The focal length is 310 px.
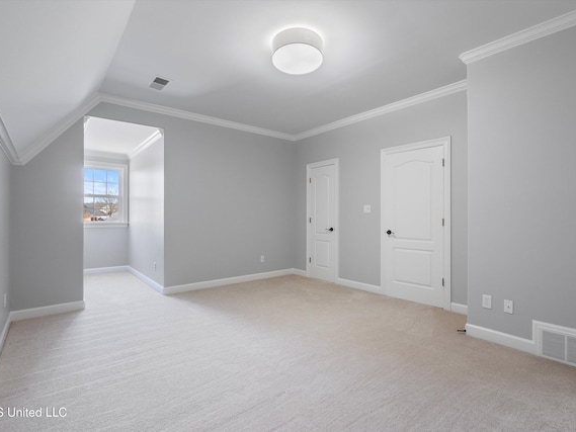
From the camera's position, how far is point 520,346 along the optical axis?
262 centimetres

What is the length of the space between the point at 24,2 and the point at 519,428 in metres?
3.12

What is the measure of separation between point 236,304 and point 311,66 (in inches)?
118

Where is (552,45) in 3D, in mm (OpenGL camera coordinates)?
(2198, 1422, -2500)

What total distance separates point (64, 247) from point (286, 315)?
9.33 ft

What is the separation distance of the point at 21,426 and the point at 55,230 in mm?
2651

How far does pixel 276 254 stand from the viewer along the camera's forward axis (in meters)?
5.96

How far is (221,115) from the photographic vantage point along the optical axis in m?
5.00

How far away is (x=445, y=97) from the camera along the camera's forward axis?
3819 mm

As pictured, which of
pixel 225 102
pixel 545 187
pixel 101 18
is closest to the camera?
pixel 101 18

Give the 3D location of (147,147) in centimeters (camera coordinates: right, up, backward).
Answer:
(-249, 122, -565)

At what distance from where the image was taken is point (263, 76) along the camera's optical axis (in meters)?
3.54

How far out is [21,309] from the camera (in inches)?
145

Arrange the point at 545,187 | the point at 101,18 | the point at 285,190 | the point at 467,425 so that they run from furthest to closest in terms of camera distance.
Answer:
the point at 285,190, the point at 545,187, the point at 101,18, the point at 467,425

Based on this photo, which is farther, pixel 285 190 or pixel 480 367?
pixel 285 190

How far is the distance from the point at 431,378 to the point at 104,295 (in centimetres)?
445

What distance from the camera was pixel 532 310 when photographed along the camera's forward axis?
2.57 meters

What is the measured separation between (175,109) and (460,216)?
4.20 meters

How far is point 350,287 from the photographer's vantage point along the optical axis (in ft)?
16.4

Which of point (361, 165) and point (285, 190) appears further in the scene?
point (285, 190)

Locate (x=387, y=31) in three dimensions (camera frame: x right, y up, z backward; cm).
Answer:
(85, 158, -264)

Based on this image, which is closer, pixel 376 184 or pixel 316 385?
pixel 316 385

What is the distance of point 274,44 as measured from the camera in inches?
110
